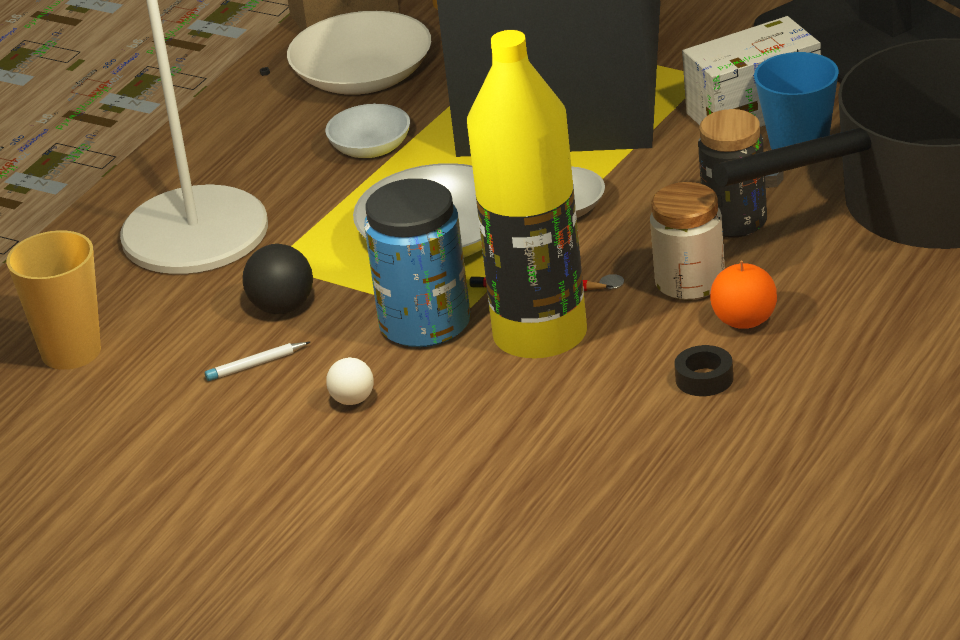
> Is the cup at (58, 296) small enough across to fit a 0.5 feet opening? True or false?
True
